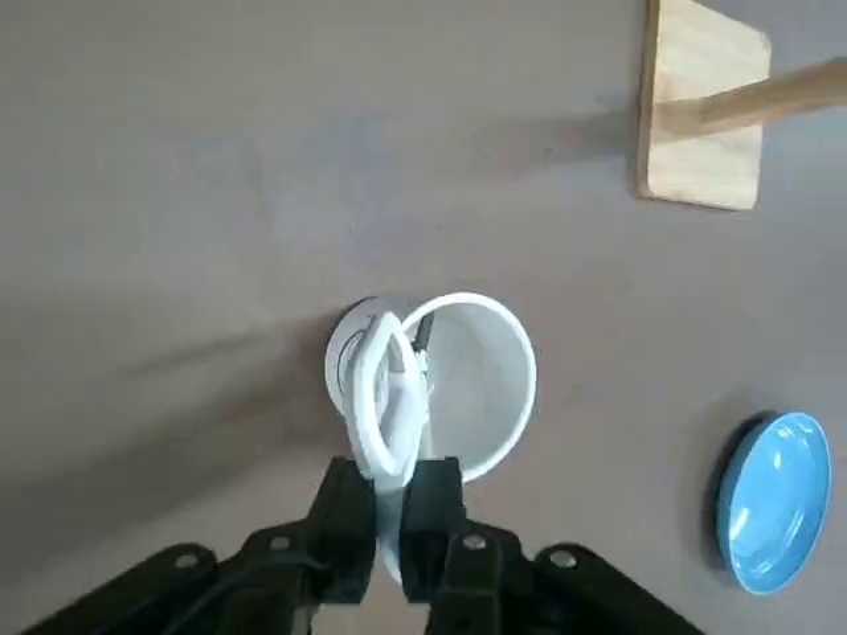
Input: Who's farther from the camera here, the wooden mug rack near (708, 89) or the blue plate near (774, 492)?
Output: the blue plate
